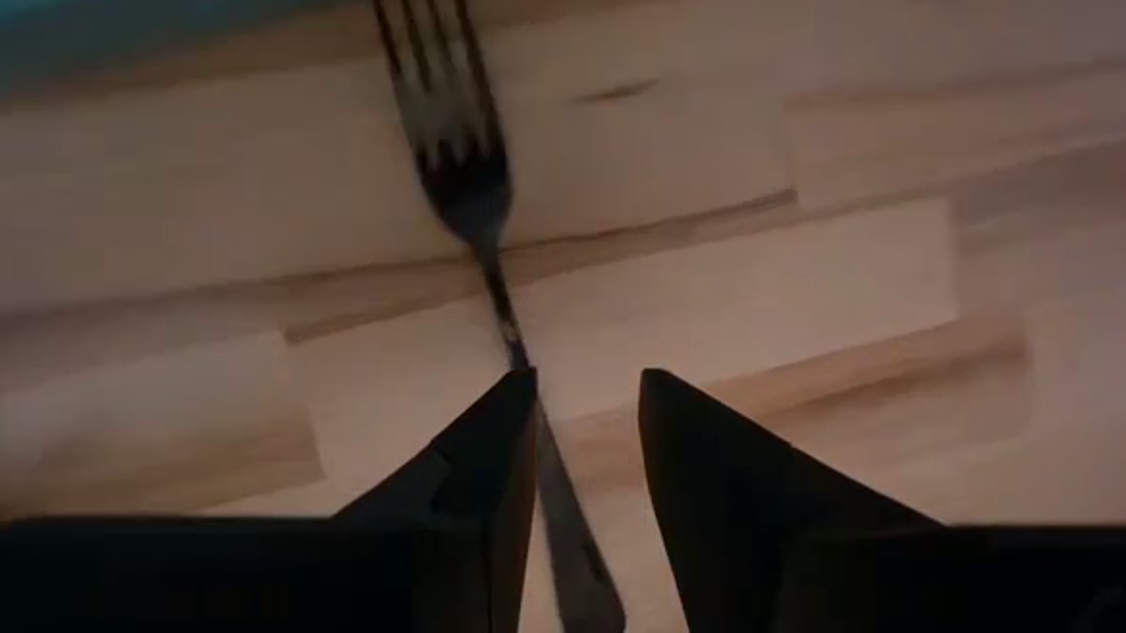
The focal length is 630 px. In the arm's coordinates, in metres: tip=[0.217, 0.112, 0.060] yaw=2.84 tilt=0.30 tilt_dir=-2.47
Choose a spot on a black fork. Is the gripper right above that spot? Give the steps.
Black fork: pixel (440, 76)
Where the gripper would land: (533, 332)
Error right in the picture ≈ -0.026 m
Error up in the picture ≈ 0.069 m
Picture right, in the arm's axes = (cos(yaw), sin(yaw)) = (cos(2.84), sin(2.84)) = (-0.955, 0.297)
Picture up, in the arm's axes = (-sin(yaw), cos(yaw)) = (-0.297, -0.955)
Move = error right * picture right + error up * picture up = -0.026 * (-0.955, 0.297) + 0.069 * (-0.297, -0.955) = (0.004, -0.074) m
Target = tip + move = (0.217, 0.112) + (0.004, -0.074) = (0.221, 0.038) m
Length of the move = sqrt(0.004^2 + (-0.074)^2) = 0.074 m
Lined up (within 0.02 m)? 0.074 >= 0.02, so no
